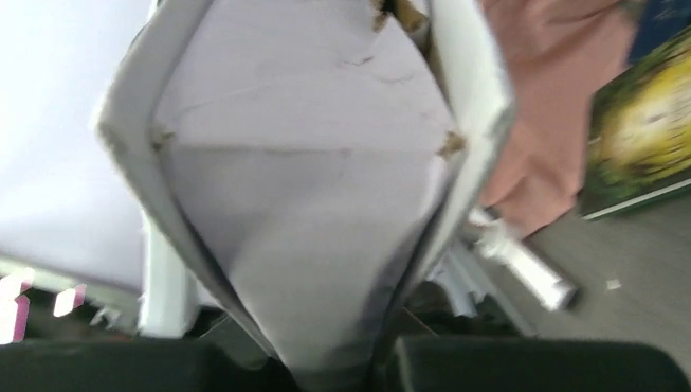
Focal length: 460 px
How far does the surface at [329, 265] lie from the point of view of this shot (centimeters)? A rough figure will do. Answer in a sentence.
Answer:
Seen from the camera, the surface at [329, 265] lies at a depth of 8 centimeters.
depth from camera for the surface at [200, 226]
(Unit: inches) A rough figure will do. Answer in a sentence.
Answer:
The distance from the camera to the surface at [200, 226] is 3 inches.
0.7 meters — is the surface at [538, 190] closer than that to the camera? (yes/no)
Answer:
yes
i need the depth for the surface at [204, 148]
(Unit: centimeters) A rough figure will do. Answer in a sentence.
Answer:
The surface at [204, 148] lies at roughly 7 centimeters from the camera.
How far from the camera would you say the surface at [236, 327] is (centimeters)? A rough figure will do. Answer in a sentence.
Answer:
The camera sees the surface at [236, 327] at a depth of 8 centimeters.
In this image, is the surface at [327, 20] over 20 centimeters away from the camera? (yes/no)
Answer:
no
